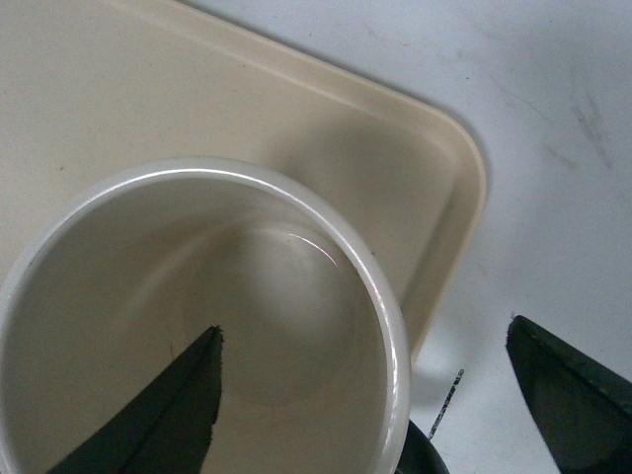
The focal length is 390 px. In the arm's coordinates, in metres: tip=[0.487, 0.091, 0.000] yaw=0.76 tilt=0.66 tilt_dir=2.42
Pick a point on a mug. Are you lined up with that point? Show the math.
Mug: pixel (198, 287)
Spot straight below the gripper: (345, 315)
Offset right in the image ≈ -0.063 m
Offset up in the image ≈ 0.010 m
Image right, in the arm's axes = (cos(yaw), sin(yaw)) = (cos(0.76), sin(0.76)) = (0.725, 0.689)
Image up, in the arm's axes = (-sin(yaw), cos(yaw)) = (-0.689, 0.725)
Move = offset right × image right + offset up × image up = -0.063 × (0.725, 0.689) + 0.010 × (-0.689, 0.725) = (-0.053, -0.036) m
Goal = tip + move = (0.487, 0.091) + (-0.053, -0.036) = (0.434, 0.055) m
Distance to move = √((-0.053)² + (-0.036)²) = 0.064 m
Lined up (within 0.02 m)? 0.064 ≥ 0.02, so no
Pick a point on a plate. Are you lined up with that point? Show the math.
Plate: pixel (297, 98)
Spot straight below the gripper: (345, 315)
Offset right in the image ≈ -0.023 m
Offset up in the image ≈ 0.098 m
Image right, in the arm's axes = (cos(yaw), sin(yaw)) = (cos(0.76), sin(0.76)) = (0.725, 0.689)
Image up, in the arm's axes = (-sin(yaw), cos(yaw)) = (-0.689, 0.725)
Move = offset right × image right + offset up × image up = -0.023 × (0.725, 0.689) + 0.098 × (-0.689, 0.725) = (-0.084, 0.055) m
Goal = tip + move = (0.487, 0.091) + (-0.084, 0.055) = (0.403, 0.146) m
Distance to move = √((-0.084)² + 0.055²) = 0.100 m
Lined up (within 0.02 m)? 0.100 ≥ 0.02, so no
